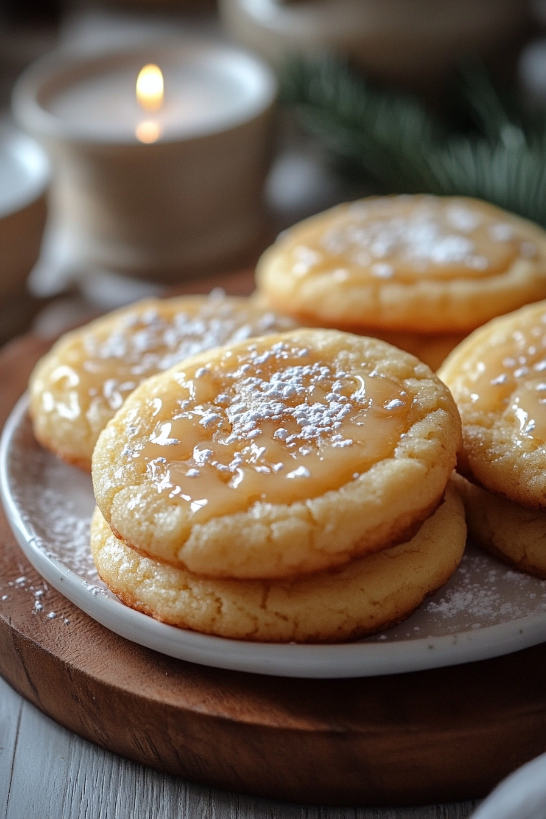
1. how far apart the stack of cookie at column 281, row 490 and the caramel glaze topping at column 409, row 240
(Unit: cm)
approximately 12.5 cm
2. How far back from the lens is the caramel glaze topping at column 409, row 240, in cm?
approximately 36.7 cm
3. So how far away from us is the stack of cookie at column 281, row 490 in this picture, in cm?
approximately 26.4 cm
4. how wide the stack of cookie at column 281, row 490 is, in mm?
approximately 72 mm
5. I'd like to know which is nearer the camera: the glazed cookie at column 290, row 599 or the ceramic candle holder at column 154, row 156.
the glazed cookie
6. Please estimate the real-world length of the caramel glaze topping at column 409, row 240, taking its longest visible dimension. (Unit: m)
approximately 0.064 m
